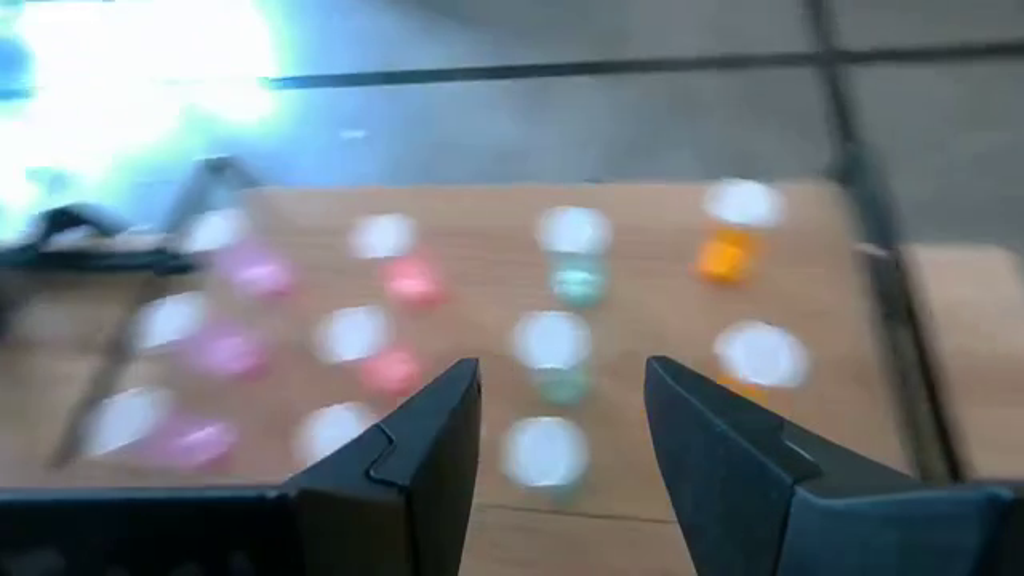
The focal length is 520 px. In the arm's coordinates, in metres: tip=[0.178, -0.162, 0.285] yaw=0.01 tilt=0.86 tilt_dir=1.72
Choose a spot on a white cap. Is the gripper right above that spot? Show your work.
White cap: at (546, 456)
Spot straight below the gripper: (598, 483)
Offset right in the picture: about -0.017 m
Offset up in the picture: about 0.001 m
Picture right, in the arm's axes = (cos(yaw), sin(yaw)) = (cos(0.01), sin(0.01)) = (1.000, 0.010)
Picture up, in the arm's axes = (-sin(yaw), cos(yaw)) = (-0.010, 1.000)
Move = offset right * picture right + offset up * picture up = -0.017 * (1.000, 0.010) + 0.001 * (-0.010, 1.000) = (-0.017, 0.001) m
Goal = tip + move = (0.178, -0.162) + (-0.017, 0.001) = (0.161, -0.161) m
Distance to move = sqrt((-0.017)^2 + 0.001^2) = 0.017 m
Lined up (within 0.02 m)? 0.017 < 0.02, so yes
